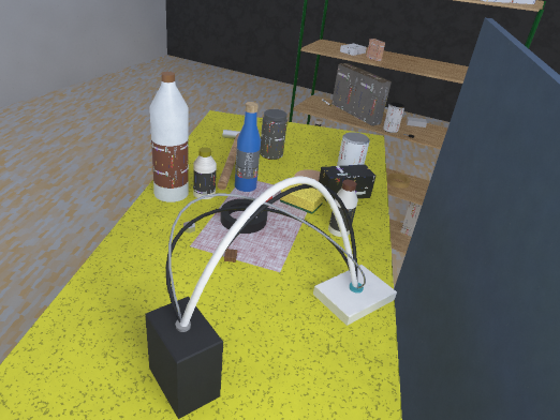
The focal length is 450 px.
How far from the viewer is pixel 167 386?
0.65 m

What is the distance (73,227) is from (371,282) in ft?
5.81

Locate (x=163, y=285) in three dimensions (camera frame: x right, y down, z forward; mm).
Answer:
(-228, 148, 873)

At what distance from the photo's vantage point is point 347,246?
2.855 ft

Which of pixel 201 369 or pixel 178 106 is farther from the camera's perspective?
pixel 178 106

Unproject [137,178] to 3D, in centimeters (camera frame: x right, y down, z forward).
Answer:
(-85.4, -19.2, 266.1)

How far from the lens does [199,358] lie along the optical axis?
0.60 m

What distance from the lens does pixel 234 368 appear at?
2.418ft

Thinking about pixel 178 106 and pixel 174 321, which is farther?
pixel 178 106

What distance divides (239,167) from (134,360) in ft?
1.90

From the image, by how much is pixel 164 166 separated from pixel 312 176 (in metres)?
0.43

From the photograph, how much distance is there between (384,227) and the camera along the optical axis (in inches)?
44.35

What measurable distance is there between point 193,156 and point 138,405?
80.9 centimetres

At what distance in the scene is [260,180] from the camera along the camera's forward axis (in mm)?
1254

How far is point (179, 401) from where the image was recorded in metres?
0.63

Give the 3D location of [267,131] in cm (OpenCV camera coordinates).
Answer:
(-3.6, -22.8, 131.2)

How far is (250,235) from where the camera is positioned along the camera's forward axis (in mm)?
1039

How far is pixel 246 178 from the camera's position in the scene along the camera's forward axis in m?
1.17

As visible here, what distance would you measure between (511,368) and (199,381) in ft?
1.79

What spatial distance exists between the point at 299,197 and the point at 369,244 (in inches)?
7.99
